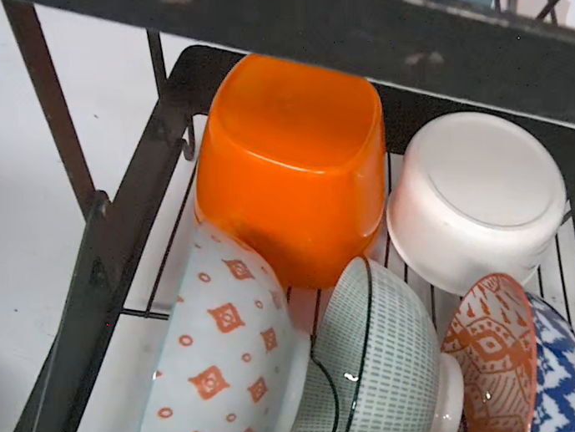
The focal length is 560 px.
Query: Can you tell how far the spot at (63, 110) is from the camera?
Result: Depth: 21.6 centimetres.
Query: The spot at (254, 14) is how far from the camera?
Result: I'd say 11.1 centimetres.
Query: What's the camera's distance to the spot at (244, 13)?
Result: Somewhere near 11.1 centimetres.
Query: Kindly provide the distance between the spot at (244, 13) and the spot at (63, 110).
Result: ~12.4 centimetres
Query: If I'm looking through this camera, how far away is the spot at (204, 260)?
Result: Close to 22.4 centimetres.
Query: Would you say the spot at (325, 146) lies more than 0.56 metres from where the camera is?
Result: No.
